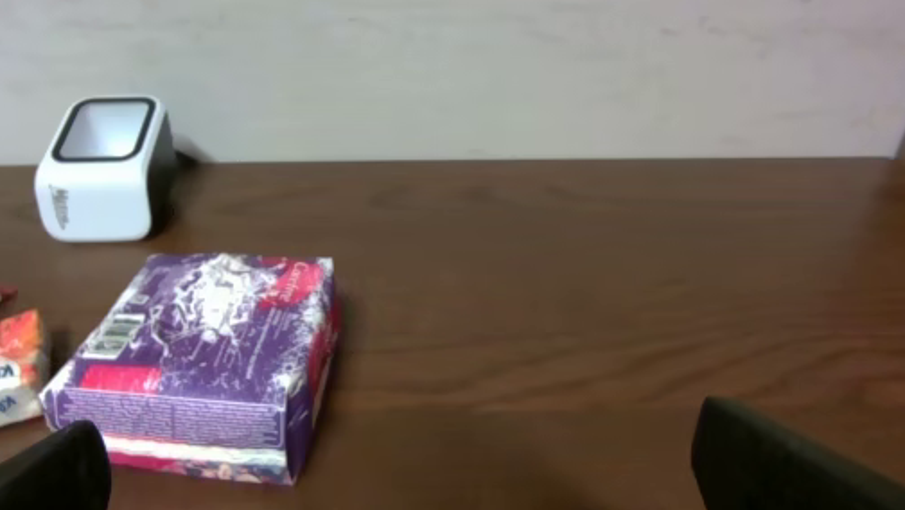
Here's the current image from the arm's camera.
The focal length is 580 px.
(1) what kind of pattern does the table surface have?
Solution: dark brown wood grain
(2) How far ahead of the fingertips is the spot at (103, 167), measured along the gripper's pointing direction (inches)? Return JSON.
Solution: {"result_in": 14.1}
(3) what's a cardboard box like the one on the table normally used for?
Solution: it's normally used to hold and protect a product.
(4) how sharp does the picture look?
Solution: it's a bit soft and blurry, so the small print is hard to read.
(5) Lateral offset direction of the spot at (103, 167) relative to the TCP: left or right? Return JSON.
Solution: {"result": "left"}
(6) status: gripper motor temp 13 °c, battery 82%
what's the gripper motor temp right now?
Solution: 13 °c
